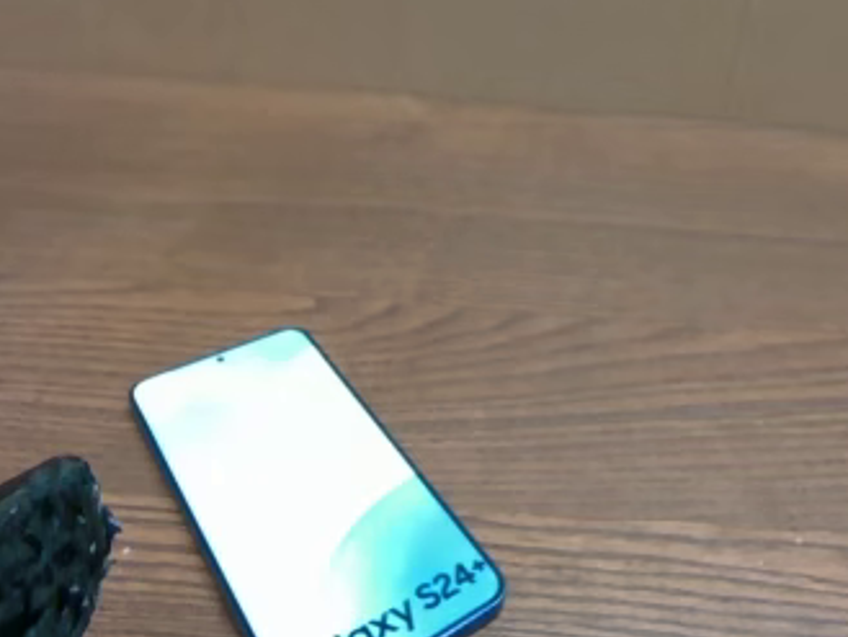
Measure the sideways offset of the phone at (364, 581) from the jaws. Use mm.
left 48 mm
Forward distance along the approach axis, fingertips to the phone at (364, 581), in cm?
11.3 cm
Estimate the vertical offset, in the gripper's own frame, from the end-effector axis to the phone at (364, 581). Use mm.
down 149 mm
